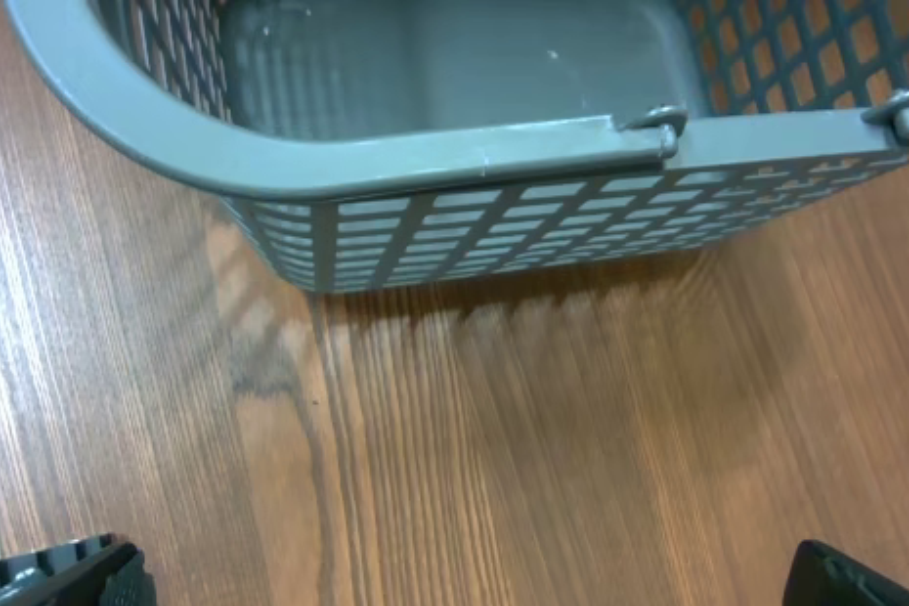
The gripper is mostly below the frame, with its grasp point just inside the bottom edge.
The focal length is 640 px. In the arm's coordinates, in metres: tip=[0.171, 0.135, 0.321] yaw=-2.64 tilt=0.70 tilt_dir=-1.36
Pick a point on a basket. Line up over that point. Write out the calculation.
Basket: pixel (432, 139)
Spot straight below the gripper: (345, 508)
Offset right in the picture ≈ 0.004 m
Offset up in the picture ≈ 0.106 m
Picture right, in the arm's axes = (cos(yaw), sin(yaw)) = (cos(-2.64), sin(-2.64)) = (-0.877, -0.481)
Picture up, in the arm's axes = (-sin(yaw), cos(yaw)) = (0.481, -0.877)
Move = offset right · picture right + offset up · picture up = 0.004 · (-0.877, -0.481) + 0.106 · (0.481, -0.877) = (0.047, -0.095) m
Goal = tip + move = (0.171, 0.135) + (0.047, -0.095) = (0.218, 0.040) m
Distance to move = √(0.047² + (-0.095)²) = 0.106 m
Already lined up (within 0.02 m)? 0.106 ≥ 0.02, so no
